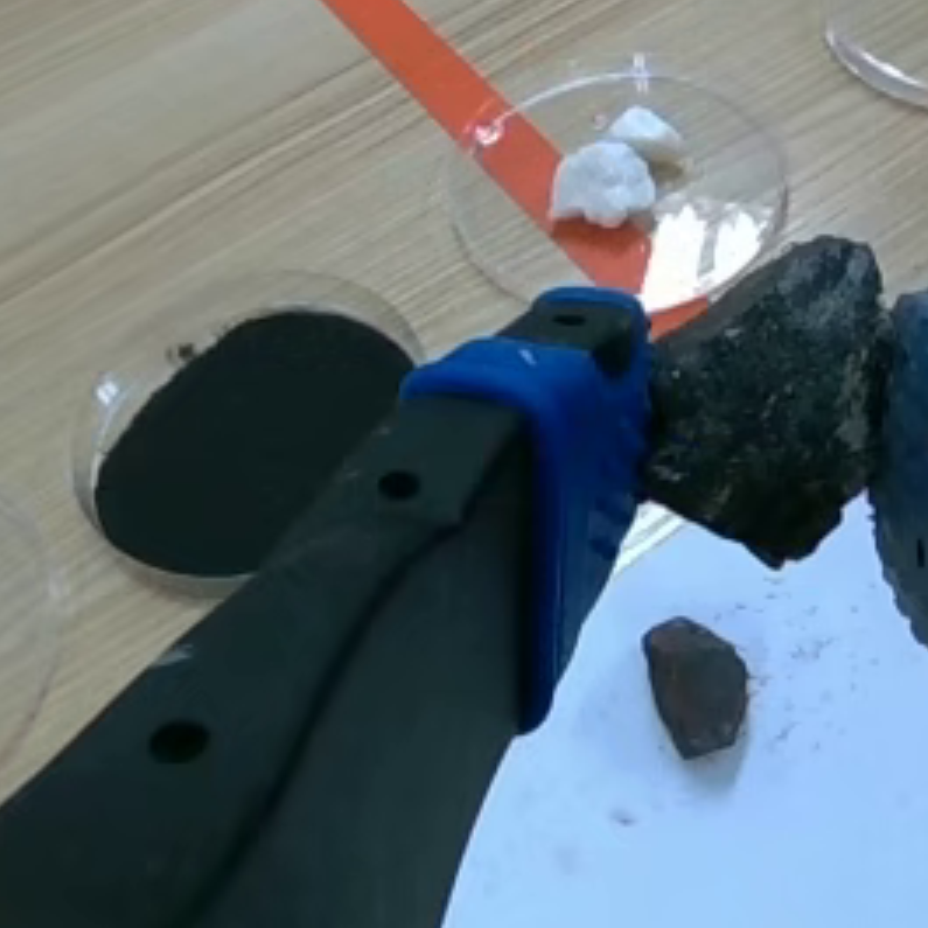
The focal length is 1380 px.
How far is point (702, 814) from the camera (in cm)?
27.2
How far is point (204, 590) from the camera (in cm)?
30.8
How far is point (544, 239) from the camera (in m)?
0.366
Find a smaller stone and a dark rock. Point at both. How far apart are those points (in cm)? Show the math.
Smaller stone: pixel (702, 684), depth ≈ 27.2 cm
Dark rock: pixel (772, 383), depth ≈ 14.7 cm
Gap across the image ≈ 6.3 cm
Depth gap = 27.2 - 14.7 = 12.5 cm
Distance = √(gap across the image² + depth gap²) = √(6.3² + 12.5²) = 14.0 cm
